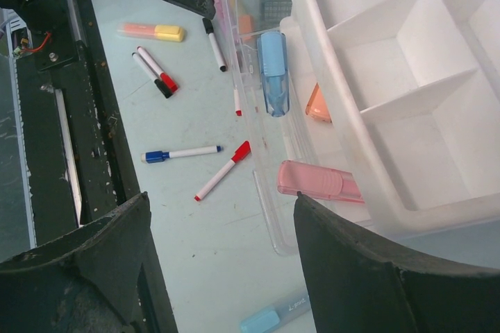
I'm curious how wide the pale blue highlighter at [272, 39] is.
[A] 5 centimetres
[B] 2 centimetres
[C] 10 centimetres
[D] 19 centimetres
=> [B]
Out of the red-capped marker at [243, 150] and the fat orange highlighter at [164, 32], which is closer in?
[A] the fat orange highlighter
[B] the red-capped marker
=> [B]
Tell me how far it is between the fat orange highlighter at [164, 32] and the red-capped marker at [243, 150].
[A] 222 centimetres
[B] 24 centimetres
[C] 106 centimetres
[D] 50 centimetres
=> [B]
Camera-wise, the pale blue highlighter at [272, 39] or the blue-capped marker at [157, 156], which is closer?
[A] the pale blue highlighter
[B] the blue-capped marker
=> [A]
